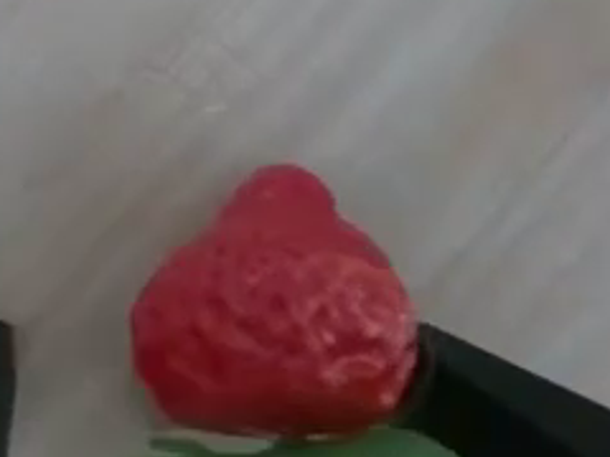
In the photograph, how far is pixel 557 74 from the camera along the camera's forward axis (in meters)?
0.12

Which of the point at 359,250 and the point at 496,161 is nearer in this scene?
the point at 359,250

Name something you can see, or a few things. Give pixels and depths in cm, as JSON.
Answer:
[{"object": "small red strawberry", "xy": [278, 323], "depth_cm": 8.8}]

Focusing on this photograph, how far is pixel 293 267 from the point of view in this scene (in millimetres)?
90

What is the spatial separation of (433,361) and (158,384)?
0.103 feet

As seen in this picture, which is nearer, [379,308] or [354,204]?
[379,308]

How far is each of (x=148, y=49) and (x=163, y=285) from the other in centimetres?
3.2

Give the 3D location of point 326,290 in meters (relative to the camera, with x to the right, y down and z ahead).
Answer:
(0.002, 0.007, 0.089)

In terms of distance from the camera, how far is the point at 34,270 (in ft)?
0.34

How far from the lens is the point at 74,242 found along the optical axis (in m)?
0.10

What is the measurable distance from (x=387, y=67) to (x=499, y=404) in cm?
4.7

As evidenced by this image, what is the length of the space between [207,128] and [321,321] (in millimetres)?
33

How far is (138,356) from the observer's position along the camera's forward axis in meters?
0.09

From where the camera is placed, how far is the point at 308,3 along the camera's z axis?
10.9 centimetres

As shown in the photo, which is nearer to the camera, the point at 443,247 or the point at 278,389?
the point at 278,389

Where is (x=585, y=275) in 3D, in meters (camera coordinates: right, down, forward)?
(0.037, 0.006, 0.122)

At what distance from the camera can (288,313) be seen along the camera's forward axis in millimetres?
88

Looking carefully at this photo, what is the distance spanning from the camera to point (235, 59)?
0.11 meters
